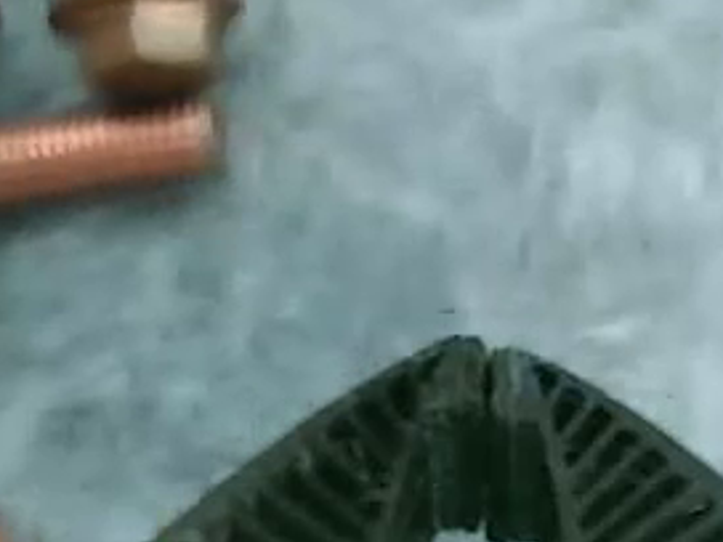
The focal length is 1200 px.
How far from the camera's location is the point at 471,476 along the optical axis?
0.115 m

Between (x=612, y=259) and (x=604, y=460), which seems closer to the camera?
(x=604, y=460)

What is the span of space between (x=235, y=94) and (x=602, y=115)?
4.4cm

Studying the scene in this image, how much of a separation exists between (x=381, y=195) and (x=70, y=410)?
4.3 centimetres

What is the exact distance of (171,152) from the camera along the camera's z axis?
14.0 cm

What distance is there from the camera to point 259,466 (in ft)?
0.350

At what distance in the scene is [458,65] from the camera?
141 millimetres

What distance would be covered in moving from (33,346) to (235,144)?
0.106 ft

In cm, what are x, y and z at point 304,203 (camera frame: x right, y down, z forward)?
(-0.7, -0.8, 14.4)

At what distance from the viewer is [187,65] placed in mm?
135

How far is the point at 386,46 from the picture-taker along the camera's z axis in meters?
0.143

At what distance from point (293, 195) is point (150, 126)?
0.018m

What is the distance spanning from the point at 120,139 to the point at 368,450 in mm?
51

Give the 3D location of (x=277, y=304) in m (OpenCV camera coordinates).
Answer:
(-0.009, 0.004, 0.144)

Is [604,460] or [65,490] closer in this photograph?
[604,460]

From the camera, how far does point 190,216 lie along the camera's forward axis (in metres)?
0.146

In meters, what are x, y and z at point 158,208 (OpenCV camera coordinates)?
(-0.023, -0.008, 0.147)

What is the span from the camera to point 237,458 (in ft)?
0.473

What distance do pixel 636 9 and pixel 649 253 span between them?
1.15 inches

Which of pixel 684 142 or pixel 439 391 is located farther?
pixel 684 142

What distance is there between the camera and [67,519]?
5.77 inches
